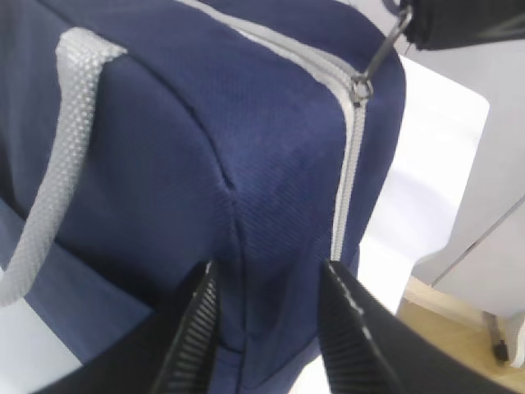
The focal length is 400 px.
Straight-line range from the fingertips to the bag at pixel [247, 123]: 5.4 centimetres.
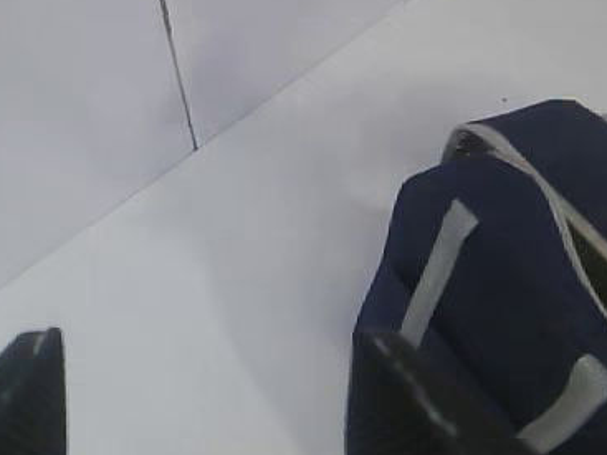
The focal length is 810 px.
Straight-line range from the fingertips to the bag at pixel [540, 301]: 31.9 centimetres.
